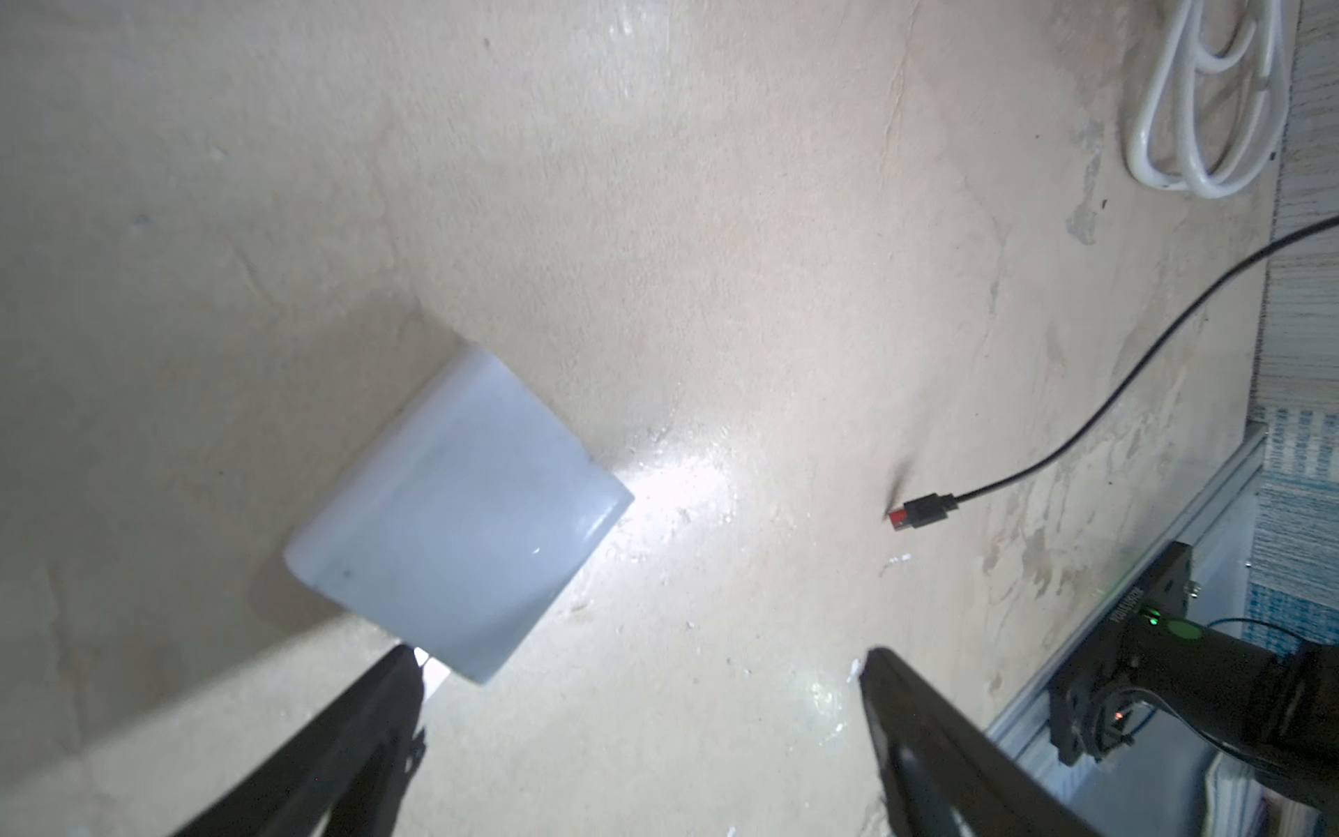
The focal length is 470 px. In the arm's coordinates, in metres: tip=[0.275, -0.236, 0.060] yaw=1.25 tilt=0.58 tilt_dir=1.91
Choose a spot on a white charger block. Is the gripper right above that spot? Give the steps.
White charger block: at (458, 521)
Spot straight below the gripper: (578, 576)
Error right in the picture ≈ -0.033 m
Error up in the picture ≈ 0.029 m
Picture right, in the arm's axes = (cos(yaw), sin(yaw)) = (cos(1.25), sin(1.25)) = (0.315, 0.949)
Picture up, in the arm's axes = (-sin(yaw), cos(yaw)) = (-0.949, 0.315)
Move = error right * picture right + error up * picture up = -0.033 * (0.315, 0.949) + 0.029 * (-0.949, 0.315) = (-0.038, -0.022) m
New position = tip + move = (0.275, -0.236) + (-0.038, -0.022) = (0.237, -0.258) m
Length of the move = sqrt((-0.038)^2 + (-0.022)^2) = 0.044 m
Lined up (within 0.02 m)? 0.044 >= 0.02, so no
